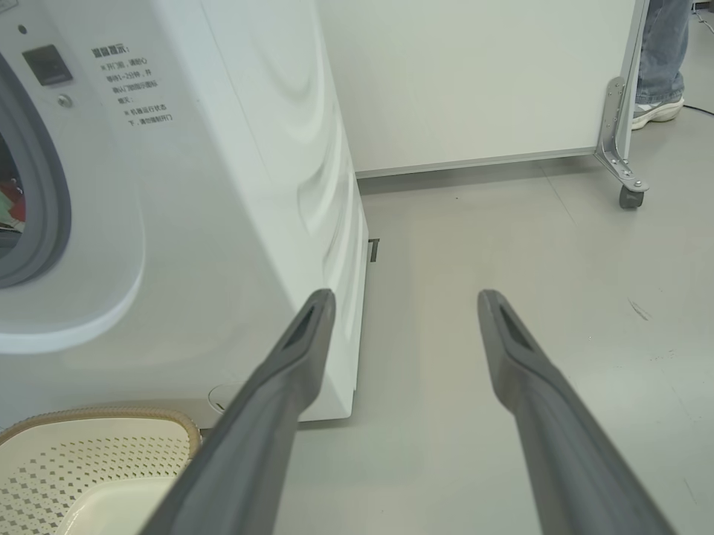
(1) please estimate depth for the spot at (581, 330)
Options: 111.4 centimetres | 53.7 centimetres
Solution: 53.7 centimetres
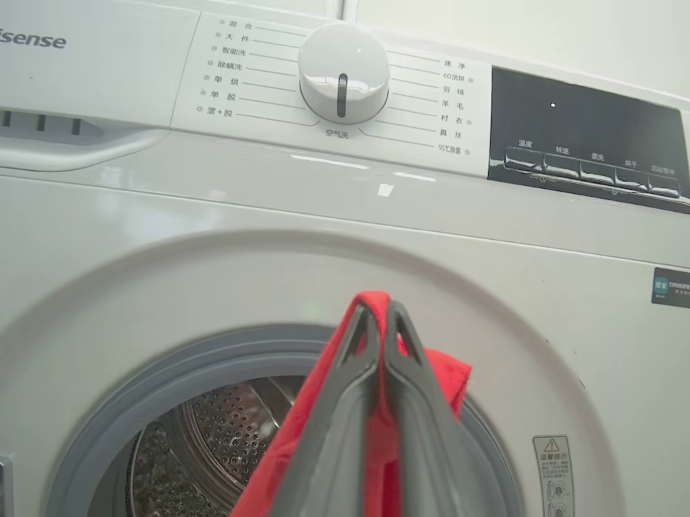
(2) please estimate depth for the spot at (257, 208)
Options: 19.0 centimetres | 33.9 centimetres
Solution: 19.0 centimetres
